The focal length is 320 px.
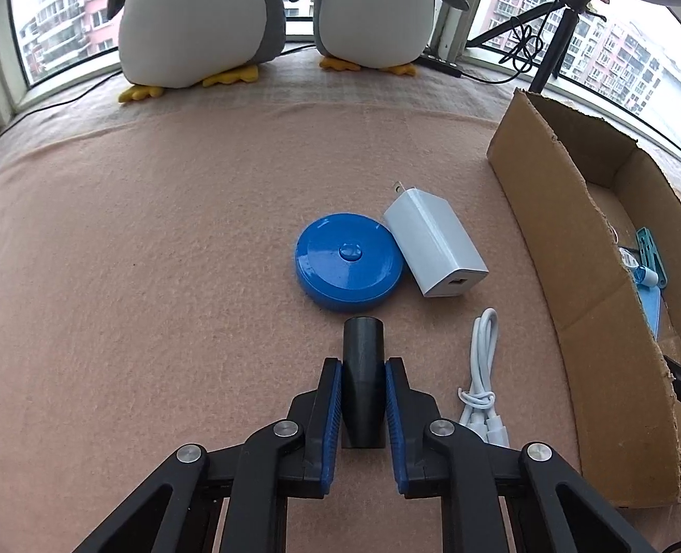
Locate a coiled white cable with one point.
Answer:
(484, 387)

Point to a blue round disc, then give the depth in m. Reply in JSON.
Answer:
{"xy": [349, 263], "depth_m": 0.138}

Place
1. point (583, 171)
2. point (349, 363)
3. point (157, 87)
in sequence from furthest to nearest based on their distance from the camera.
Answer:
1. point (157, 87)
2. point (583, 171)
3. point (349, 363)

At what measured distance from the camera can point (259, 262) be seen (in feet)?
0.49

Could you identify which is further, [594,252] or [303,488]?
[594,252]

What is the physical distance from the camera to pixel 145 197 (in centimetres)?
16.6

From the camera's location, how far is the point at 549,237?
146 millimetres

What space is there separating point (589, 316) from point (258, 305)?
153mm

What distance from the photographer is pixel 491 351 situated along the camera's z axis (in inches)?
4.90

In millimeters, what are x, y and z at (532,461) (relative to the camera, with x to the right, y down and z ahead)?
(46, 45, 57)

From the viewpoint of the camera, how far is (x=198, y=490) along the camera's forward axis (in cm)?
5.5

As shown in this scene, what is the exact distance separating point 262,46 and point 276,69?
0.03m

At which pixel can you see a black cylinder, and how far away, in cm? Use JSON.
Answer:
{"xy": [363, 355], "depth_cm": 11.7}

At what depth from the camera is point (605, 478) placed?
0.276ft

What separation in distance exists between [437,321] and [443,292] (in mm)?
14

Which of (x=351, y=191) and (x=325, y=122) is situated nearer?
(x=351, y=191)

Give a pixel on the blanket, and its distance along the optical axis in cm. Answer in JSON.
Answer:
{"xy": [111, 252], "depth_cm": 14.5}

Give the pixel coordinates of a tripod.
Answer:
(556, 40)

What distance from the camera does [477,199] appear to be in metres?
0.19

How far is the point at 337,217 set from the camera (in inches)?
5.95

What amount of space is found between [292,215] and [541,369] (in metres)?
0.15

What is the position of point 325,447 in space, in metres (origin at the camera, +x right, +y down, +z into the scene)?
(-0.004, 0.044, 0.074)

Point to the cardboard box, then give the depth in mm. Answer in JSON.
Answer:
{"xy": [551, 273], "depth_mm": 145}
